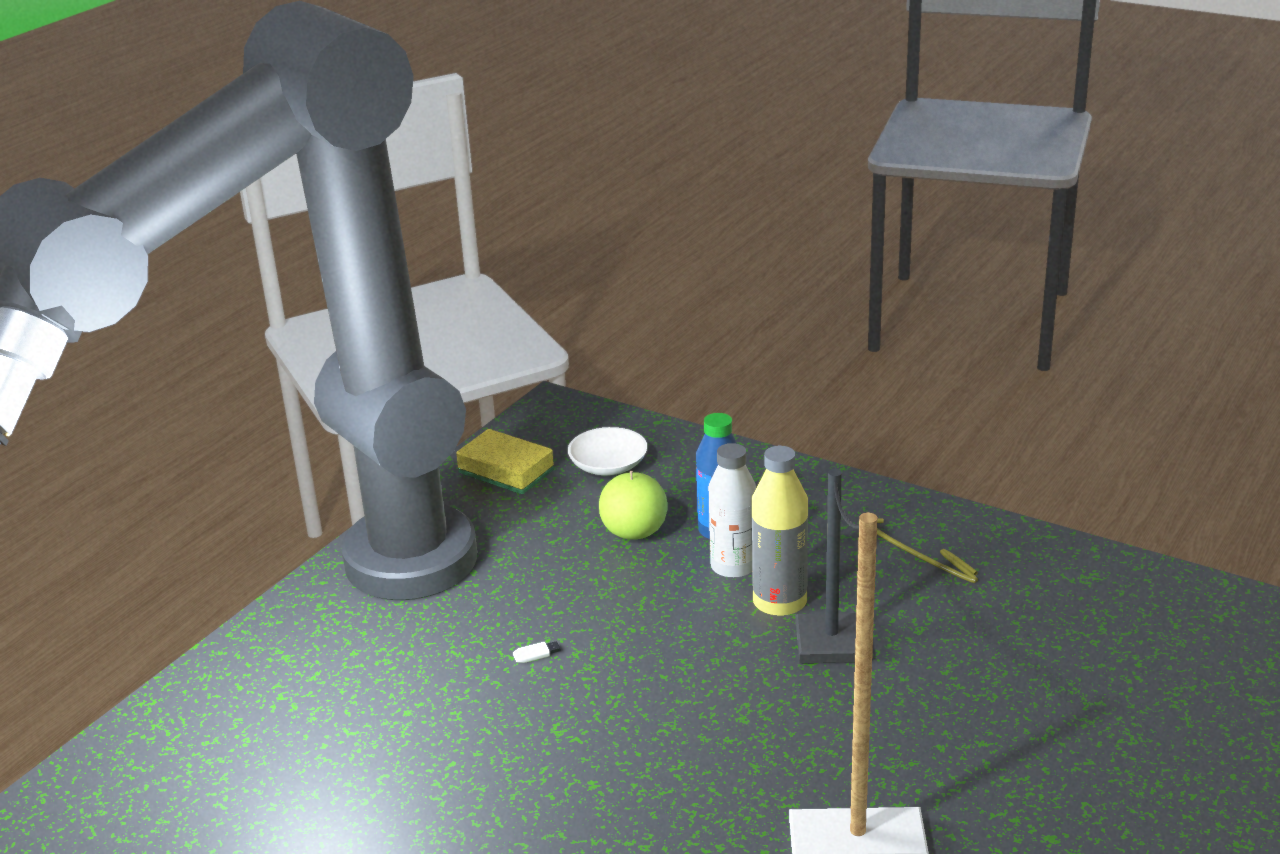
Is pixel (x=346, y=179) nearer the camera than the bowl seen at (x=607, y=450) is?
Yes.
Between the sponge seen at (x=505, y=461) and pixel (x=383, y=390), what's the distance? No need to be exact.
1 ft.
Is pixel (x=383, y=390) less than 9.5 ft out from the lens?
Yes.
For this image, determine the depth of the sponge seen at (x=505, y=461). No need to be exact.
6 ft.
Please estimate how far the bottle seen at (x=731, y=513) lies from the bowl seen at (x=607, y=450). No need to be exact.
1 ft.
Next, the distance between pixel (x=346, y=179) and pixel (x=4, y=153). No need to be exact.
13 ft.
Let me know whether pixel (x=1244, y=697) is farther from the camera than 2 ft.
Yes.
